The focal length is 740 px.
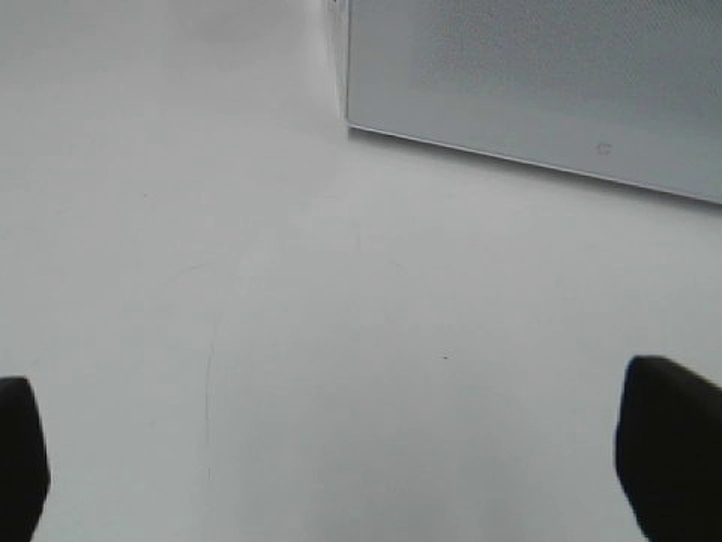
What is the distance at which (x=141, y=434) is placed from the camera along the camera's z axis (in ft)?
1.272

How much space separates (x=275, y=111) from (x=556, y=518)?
1.139 ft

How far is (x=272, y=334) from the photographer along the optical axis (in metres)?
0.430

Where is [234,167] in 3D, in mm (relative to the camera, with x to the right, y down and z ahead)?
(-89, -73, 519)

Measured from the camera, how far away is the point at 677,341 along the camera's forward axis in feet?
1.427

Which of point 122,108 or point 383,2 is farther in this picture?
point 122,108

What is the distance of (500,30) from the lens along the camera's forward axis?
1.410 feet

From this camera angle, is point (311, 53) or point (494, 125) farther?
point (311, 53)

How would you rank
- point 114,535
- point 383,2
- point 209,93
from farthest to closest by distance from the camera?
point 209,93
point 383,2
point 114,535

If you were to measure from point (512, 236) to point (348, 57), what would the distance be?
0.158 metres

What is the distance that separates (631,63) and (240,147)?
0.263 m

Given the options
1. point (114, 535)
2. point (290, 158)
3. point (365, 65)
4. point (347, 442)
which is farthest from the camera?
point (290, 158)

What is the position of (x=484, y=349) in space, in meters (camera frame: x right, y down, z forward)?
(0.071, 0.045, 0.429)

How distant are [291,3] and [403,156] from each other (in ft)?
0.721

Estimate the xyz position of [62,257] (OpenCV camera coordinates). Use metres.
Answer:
(-0.188, -0.009, 0.462)

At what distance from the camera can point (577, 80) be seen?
1.455ft

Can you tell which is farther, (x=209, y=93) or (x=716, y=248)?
(x=209, y=93)

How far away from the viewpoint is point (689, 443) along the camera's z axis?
0.105 metres

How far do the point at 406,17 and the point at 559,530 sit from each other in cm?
28.9

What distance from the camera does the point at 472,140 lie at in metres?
0.504

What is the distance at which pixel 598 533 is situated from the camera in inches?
14.33

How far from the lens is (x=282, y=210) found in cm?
49.4

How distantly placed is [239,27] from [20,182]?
233 mm
